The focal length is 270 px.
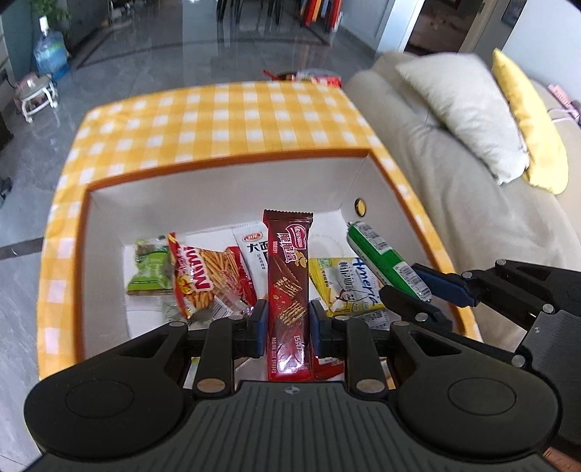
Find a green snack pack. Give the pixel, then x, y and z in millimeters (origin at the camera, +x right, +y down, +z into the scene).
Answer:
[149, 269], at (-138, 26, 236)

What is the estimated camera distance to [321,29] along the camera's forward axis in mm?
2014

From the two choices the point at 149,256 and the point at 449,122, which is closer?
the point at 149,256

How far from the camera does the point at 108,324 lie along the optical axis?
19.1 cm

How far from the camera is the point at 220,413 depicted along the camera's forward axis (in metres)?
0.050

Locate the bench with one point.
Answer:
(218, 116)

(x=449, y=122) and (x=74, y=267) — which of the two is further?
(x=449, y=122)

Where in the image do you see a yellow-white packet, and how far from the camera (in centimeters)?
[345,287], 26.5 centimeters

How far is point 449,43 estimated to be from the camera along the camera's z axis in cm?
212.9

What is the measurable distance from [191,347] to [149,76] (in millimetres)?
1685

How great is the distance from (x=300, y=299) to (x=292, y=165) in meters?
0.155

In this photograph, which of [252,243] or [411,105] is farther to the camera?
[411,105]

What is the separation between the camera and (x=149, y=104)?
420mm

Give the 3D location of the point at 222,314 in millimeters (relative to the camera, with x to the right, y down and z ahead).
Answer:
(-59, 61, 222)

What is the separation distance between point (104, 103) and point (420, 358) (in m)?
1.595

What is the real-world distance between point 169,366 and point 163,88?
150.9 centimetres

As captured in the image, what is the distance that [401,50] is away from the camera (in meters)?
1.709

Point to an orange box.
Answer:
(418, 218)

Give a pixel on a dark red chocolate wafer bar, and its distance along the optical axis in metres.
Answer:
(289,276), 0.150 metres

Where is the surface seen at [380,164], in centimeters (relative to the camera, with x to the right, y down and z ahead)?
(9.1, -8.0, 25.9)

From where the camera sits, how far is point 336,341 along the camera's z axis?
10.0 cm

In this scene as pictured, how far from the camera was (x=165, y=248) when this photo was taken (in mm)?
252
